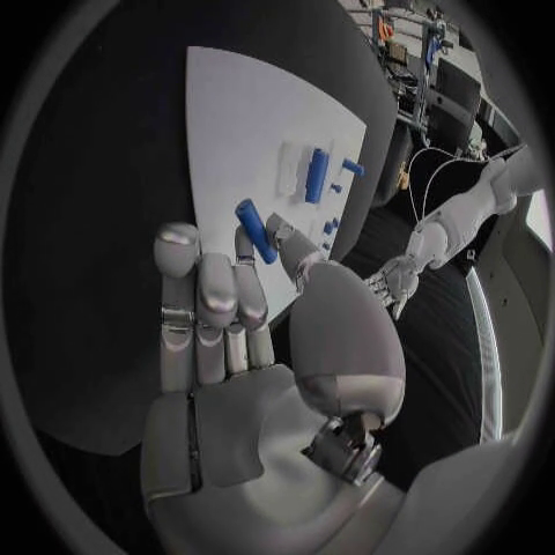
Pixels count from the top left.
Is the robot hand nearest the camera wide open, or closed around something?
Closed around a blue cylinder

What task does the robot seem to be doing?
It seems to be picking up blue pegs from or placing them into a white board.

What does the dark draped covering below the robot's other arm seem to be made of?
Black fabric

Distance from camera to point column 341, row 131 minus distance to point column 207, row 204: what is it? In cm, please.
8.1

